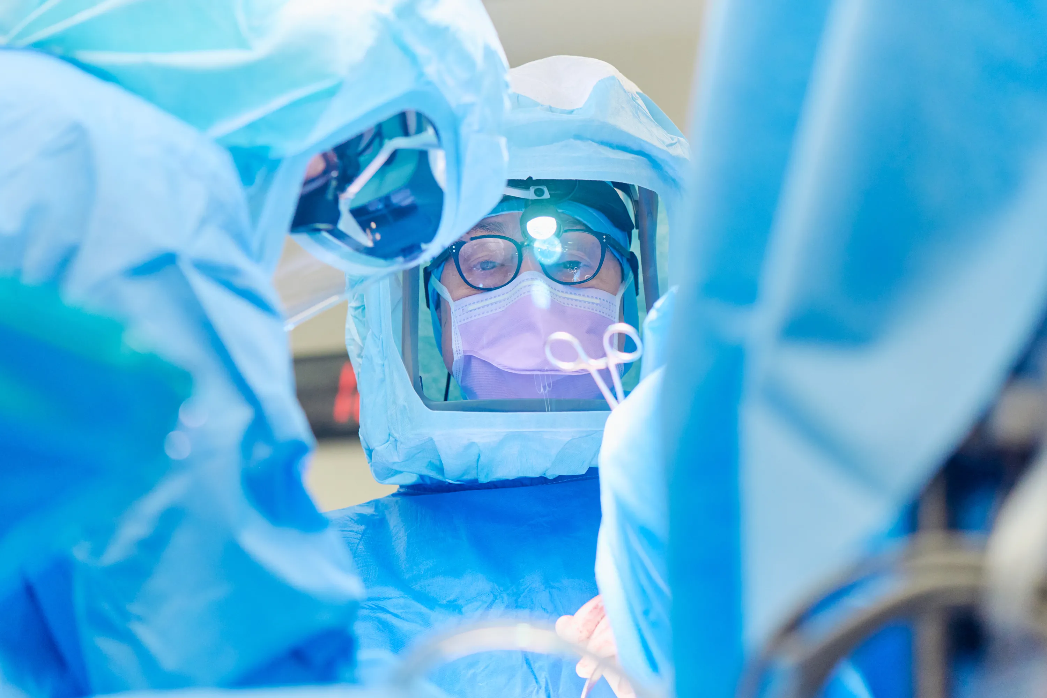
Width of the clear face shield @ x=535, y=301 please. (in cm) Round it. Just the number. 17
Check the length of the blue surgical hood @ x=540, y=148. (in cm) Round it. Just the number. 34
What would you say the width of the blue surgical hood @ x=540, y=148 is, in cm? Round it. Just the number. 21
What is the Euclidean distance between the blue surgical hood @ x=540, y=148 and the clear face shield @ x=535, y=301, in cm? Round it. Just the number. 11
